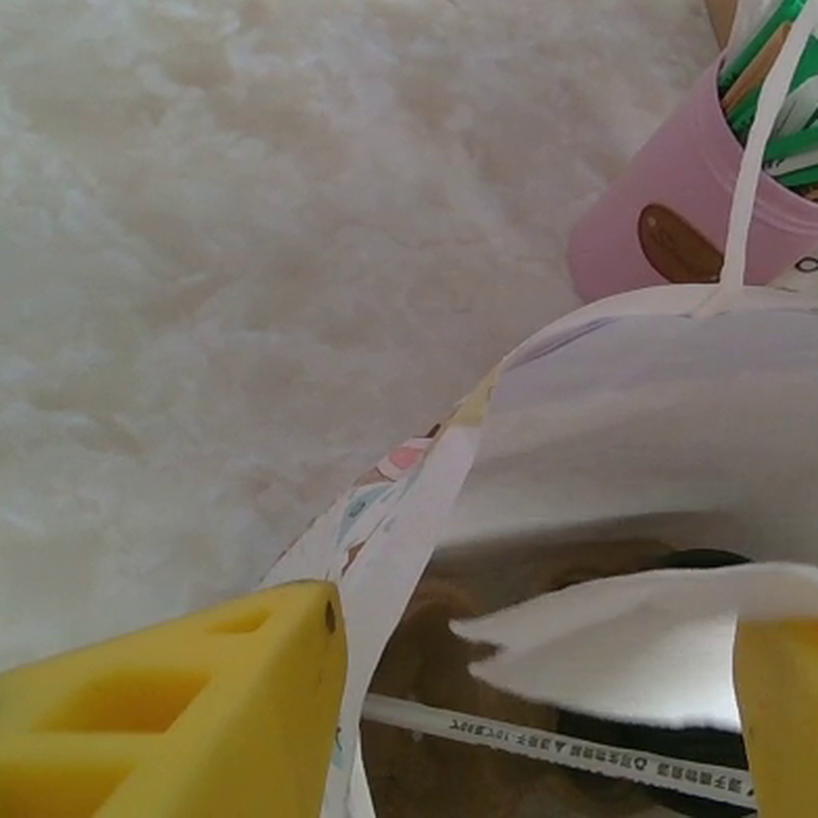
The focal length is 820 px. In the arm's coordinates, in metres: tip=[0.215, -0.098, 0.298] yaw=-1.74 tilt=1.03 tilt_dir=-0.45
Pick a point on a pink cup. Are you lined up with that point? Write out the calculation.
Pink cup: pixel (658, 224)
Spot straight below the gripper: (241, 734)
Error right in the image ≈ 0.154 m
Error up in the image ≈ 0.233 m
Image right, in the arm's axes = (cos(yaw), sin(yaw)) = (cos(-1.74), sin(-1.74)) = (-0.168, -0.986)
Image up, in the arm's axes = (-sin(yaw), cos(yaw)) = (0.986, -0.168)
Move = error right × image right + error up × image up = 0.154 × (-0.168, -0.986) + 0.233 × (0.986, -0.168) = (0.204, -0.191) m
New position = tip + move = (0.215, -0.098) + (0.204, -0.191) = (0.419, -0.289) m
Length of the move = √(0.204² + (-0.191)²) = 0.279 m
Lined up (within 0.02 m)? 0.279 ≥ 0.02, so no
